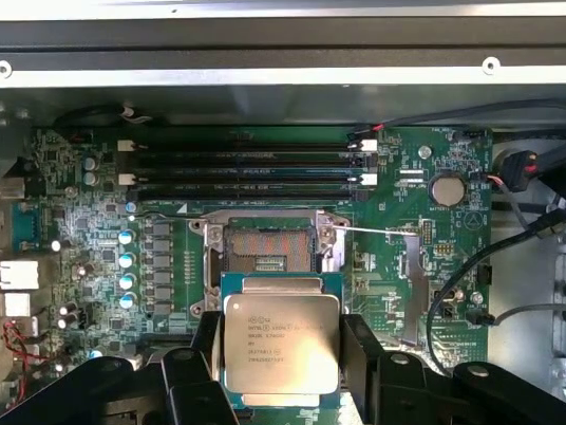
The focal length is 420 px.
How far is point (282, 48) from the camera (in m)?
0.117
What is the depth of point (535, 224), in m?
0.234
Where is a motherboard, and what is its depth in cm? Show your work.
Location: (143, 215)
Opposite edges: (12, 253), (489, 232)
Size in the image = √((489 − 12)² + (253 − 232)²) = 477 px
Actual size ≈ 30.5 cm
Distance = focal length × actual size / size in the image = 420 × 30.5 / 477 = 26.9 cm
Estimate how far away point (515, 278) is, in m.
0.283
